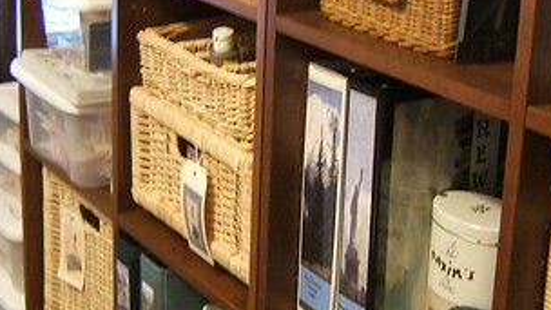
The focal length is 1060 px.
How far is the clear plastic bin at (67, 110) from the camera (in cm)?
185.4
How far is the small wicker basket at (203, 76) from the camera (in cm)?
153.3
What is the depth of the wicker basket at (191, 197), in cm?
153.4
